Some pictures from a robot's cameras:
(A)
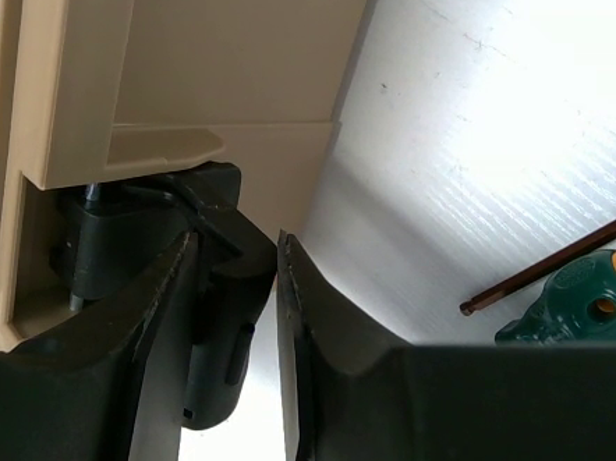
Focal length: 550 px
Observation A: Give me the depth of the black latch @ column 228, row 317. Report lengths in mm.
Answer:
From the lens, the black latch @ column 228, row 317 is about 135 millimetres away.
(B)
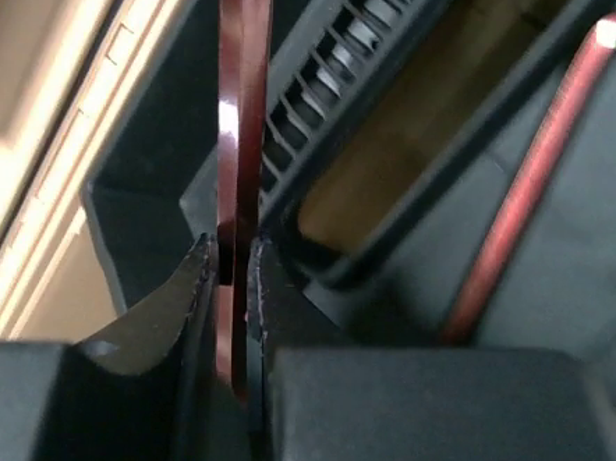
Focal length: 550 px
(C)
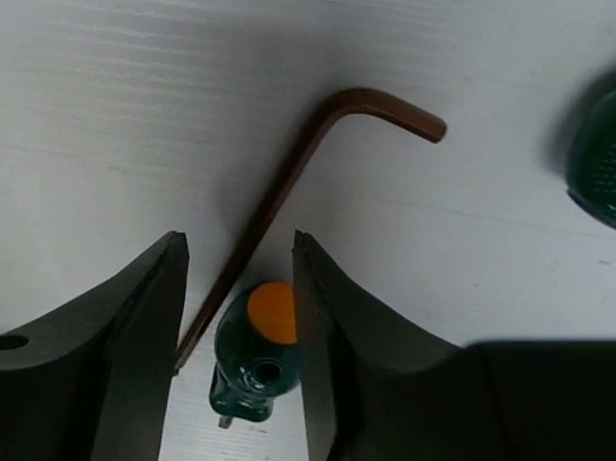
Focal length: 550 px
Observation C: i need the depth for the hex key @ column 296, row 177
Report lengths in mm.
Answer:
The hex key @ column 296, row 177 is at a depth of 165 millimetres.
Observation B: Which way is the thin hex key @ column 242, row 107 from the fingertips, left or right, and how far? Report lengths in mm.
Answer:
The arm's lateral step to align the jaws with the thin hex key @ column 242, row 107 is 2 millimetres to the right.
